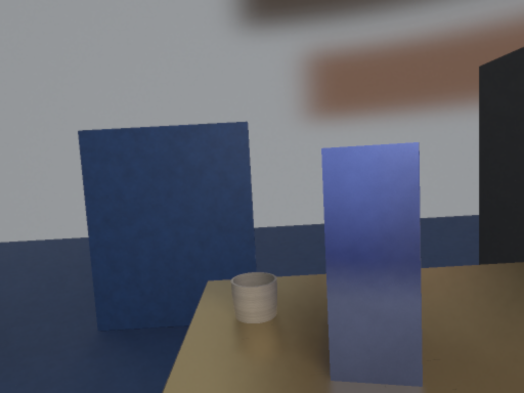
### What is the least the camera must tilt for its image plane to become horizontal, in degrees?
85

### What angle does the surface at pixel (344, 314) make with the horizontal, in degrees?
90

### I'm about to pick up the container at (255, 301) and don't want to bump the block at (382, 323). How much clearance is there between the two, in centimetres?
6.0

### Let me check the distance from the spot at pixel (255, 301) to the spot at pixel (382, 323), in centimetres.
15.6

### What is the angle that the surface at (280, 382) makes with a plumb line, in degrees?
90

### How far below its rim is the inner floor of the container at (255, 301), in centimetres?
4.0

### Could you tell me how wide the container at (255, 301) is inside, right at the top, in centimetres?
4.9

